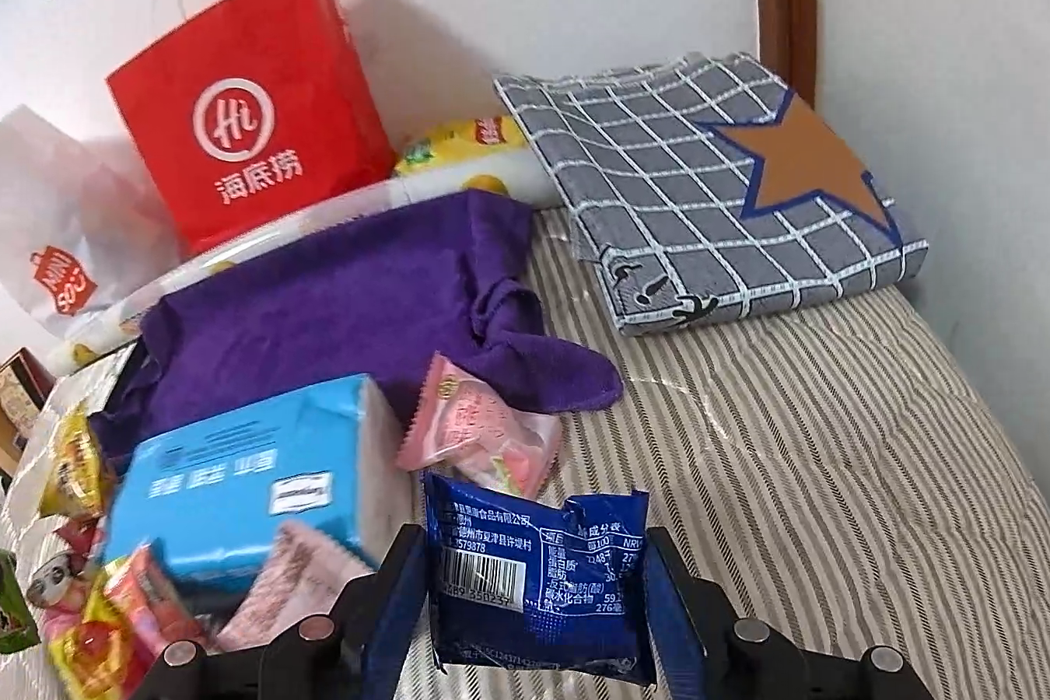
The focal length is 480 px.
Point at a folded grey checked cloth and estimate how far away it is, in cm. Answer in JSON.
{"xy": [712, 190], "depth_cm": 30.2}
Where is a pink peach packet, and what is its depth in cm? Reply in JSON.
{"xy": [482, 435], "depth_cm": 20.0}
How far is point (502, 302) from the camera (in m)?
0.24
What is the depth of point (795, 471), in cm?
20.2
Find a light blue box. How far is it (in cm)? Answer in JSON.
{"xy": [245, 477], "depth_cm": 16.8}
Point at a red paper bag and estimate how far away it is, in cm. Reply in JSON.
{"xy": [245, 112], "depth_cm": 29.9}
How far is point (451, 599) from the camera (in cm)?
10.2
